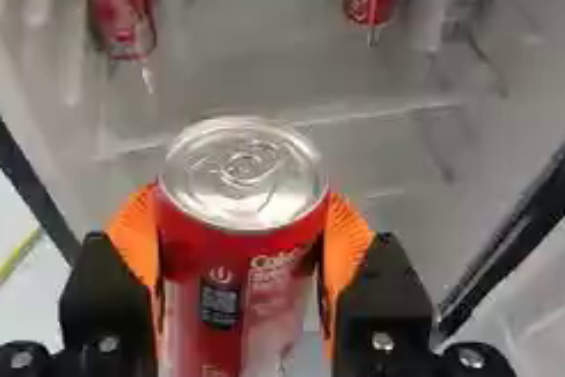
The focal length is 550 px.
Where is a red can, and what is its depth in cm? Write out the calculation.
Position in the image: (244, 191)
Edge pixels: (160, 255), (316, 270)
Apparent size = √((316 − 160)² + (270 − 255)²) = 157 px
Actual size ≈ 3.9 cm
Depth = focal length × actual size / apparent size = 550 × 3.9 / 157 = 13.7 cm
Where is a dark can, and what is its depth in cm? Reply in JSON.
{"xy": [120, 14], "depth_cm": 52.3}
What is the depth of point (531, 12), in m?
0.46
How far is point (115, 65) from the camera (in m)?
0.58
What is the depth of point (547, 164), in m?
0.48
